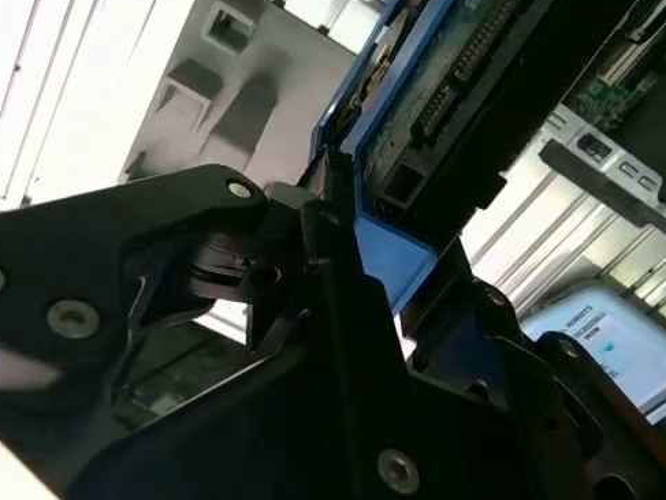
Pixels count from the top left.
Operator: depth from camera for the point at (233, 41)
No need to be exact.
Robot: 40 centimeters
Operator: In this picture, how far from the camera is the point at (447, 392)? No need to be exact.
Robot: 9 centimeters
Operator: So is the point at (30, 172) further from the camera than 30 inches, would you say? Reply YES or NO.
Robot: NO
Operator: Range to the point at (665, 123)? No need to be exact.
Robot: 38 centimeters
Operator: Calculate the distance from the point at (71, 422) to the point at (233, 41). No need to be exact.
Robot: 38 centimeters
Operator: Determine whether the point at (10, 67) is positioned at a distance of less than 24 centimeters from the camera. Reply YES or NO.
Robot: NO
